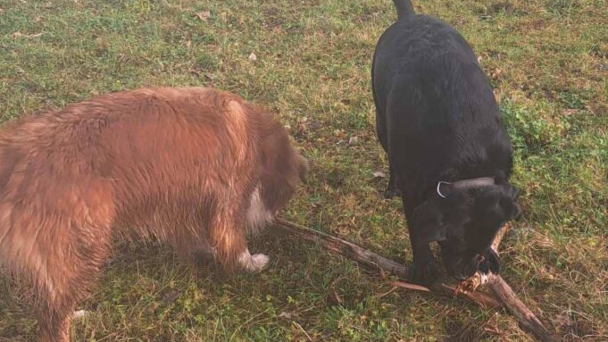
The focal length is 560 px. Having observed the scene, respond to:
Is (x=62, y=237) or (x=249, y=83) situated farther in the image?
(x=249, y=83)

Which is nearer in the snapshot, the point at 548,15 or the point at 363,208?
the point at 363,208

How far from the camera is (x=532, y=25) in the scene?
695cm

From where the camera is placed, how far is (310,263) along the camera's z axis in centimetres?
374

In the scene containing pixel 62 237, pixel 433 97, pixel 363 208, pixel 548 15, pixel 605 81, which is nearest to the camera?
pixel 62 237

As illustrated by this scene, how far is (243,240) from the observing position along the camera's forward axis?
3.61m

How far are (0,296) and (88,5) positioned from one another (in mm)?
5604

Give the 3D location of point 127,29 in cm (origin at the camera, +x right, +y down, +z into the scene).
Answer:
(-228, -182, 739)

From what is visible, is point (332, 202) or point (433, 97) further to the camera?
point (332, 202)

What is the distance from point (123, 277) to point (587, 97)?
4.40 meters

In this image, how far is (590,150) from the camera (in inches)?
177

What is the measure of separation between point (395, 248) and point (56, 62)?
187 inches

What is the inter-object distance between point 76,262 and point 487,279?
222 centimetres

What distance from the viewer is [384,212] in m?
4.19

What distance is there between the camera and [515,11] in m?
7.38

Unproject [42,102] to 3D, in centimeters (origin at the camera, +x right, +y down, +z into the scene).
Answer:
(-268, -70, 586)

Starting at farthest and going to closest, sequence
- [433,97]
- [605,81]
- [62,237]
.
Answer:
[605,81] → [433,97] → [62,237]

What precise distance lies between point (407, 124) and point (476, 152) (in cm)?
46

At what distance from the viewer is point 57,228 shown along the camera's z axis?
2656mm

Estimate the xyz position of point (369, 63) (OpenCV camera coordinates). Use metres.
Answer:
(0.74, -1.21, 6.40)

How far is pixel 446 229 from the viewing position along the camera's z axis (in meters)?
2.97

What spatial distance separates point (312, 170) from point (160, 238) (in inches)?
66.5

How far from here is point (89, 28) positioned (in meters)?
7.40
